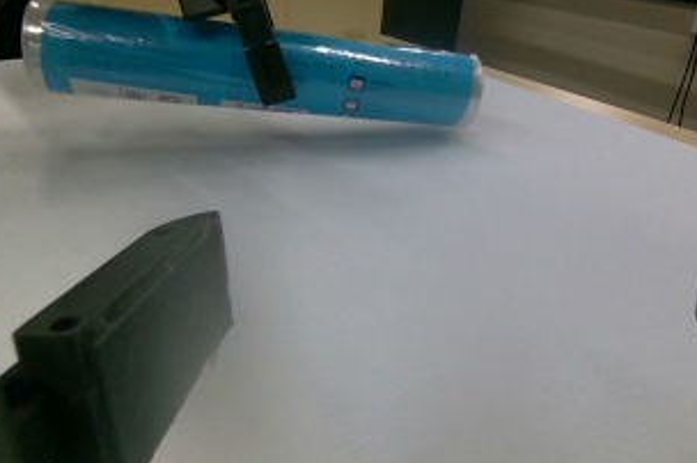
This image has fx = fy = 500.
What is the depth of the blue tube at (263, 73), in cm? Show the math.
Real size ~ 29.8 cm
Opposite edges: (23, 41), (477, 102)
Size in pixels = sqrt((477 - 23)**2 + (102 - 41)**2) = 458 px
Depth = focal length * real size / size in pixels = 500 * 29.8 / 458 = 32.5 cm
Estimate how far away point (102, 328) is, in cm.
5.8
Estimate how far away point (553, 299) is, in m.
0.246
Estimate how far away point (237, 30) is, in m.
0.331
